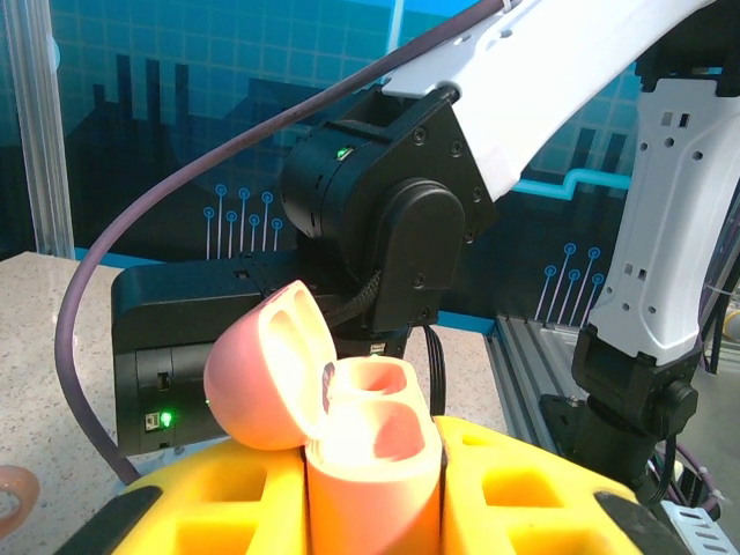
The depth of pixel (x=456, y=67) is seventeen centimetres.
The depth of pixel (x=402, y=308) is seventeen centimetres.
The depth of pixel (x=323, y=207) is sixteen centimetres.
